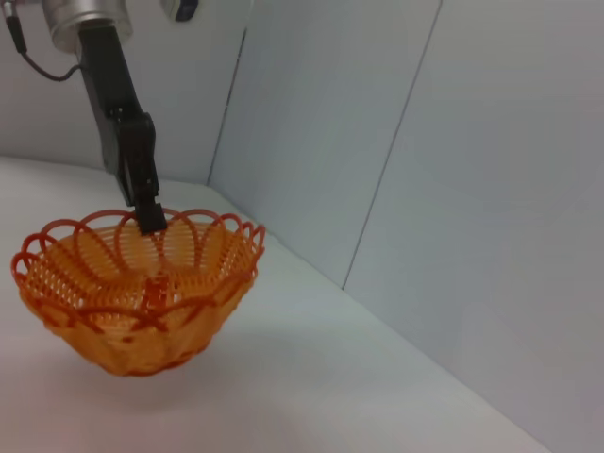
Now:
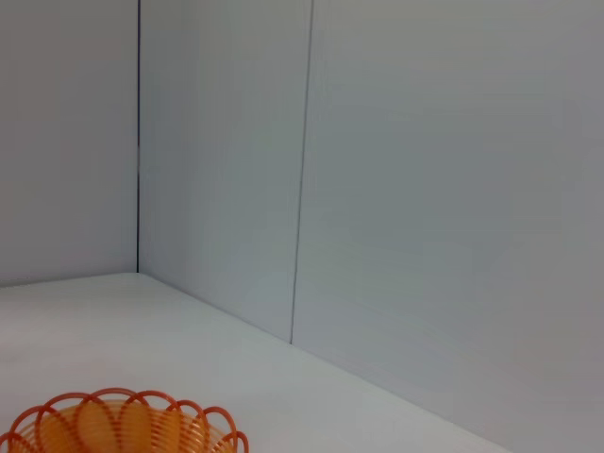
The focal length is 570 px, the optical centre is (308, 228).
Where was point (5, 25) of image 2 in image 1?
out of view
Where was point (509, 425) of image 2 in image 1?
[547, 419]
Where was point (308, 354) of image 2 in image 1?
[357, 302]
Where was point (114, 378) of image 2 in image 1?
hidden
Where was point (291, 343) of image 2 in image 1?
[342, 288]
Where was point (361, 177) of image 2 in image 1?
[461, 142]
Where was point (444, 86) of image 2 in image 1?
[578, 65]
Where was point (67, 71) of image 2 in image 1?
out of view
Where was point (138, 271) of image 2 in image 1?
[208, 184]
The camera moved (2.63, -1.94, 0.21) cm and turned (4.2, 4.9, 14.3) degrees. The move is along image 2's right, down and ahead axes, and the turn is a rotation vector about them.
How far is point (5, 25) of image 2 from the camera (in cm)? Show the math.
Same point in image 1: out of view, so can't triangulate
Depth: about 73.1 cm
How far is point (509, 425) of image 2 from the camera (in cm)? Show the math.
Same point in image 1: (547, 419)
Lens distortion: small
Without the rotation = (547, 419) rotated by (-4.2, -4.9, -14.3) degrees = (541, 400)
Disparity in x = 541 - 509 = 32 px
Pixels from centre = 541 - 308 = 233 px
Depth = (focal length * move right - pixels from centre * move ahead) / disparity = (570 * 2.63 - 233 * 0.21) / 32 = (1499.1 - 48.93) / 32 = 1450.17 / 32 = 45.3 cm
